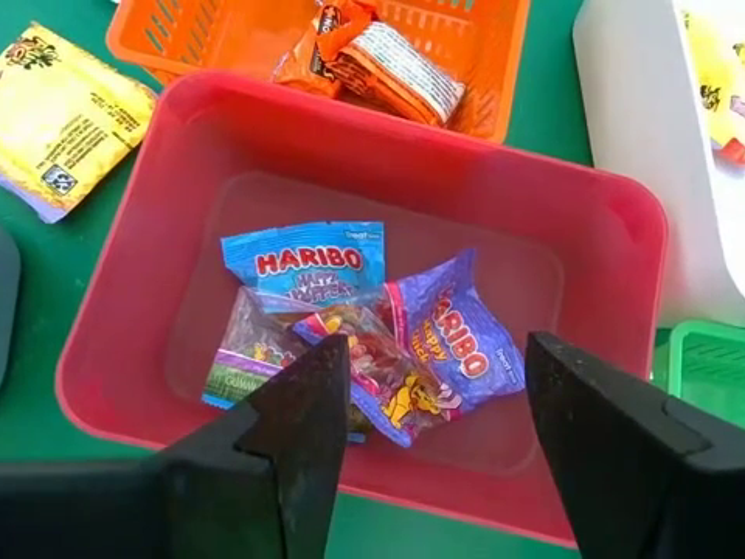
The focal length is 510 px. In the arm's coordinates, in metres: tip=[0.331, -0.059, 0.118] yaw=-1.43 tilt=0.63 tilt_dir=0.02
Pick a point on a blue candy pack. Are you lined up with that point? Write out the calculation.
Blue candy pack: at (314, 263)
Going straight down, the gripper lands at: (391, 388)
Gap right in the picture ≈ -0.032 m
Gap up in the picture ≈ 0.052 m
Picture right, in the arm's axes = (cos(yaw), sin(yaw)) = (cos(-1.43), sin(-1.43)) = (0.140, -0.990)
Picture up, in the arm's axes = (-sin(yaw), cos(yaw)) = (0.990, 0.140)
Move = gap right × picture right + gap up × picture up = -0.032 × (0.140, -0.990) + 0.052 × (0.990, 0.140) = (0.047, 0.039) m
Goal = tip + move = (0.331, -0.059) + (0.047, 0.039) = (0.378, -0.020) m
Distance to move = √(0.047² + 0.039²) = 0.061 m
Lined up (within 0.02 m)? 0.061 ≥ 0.02, so no
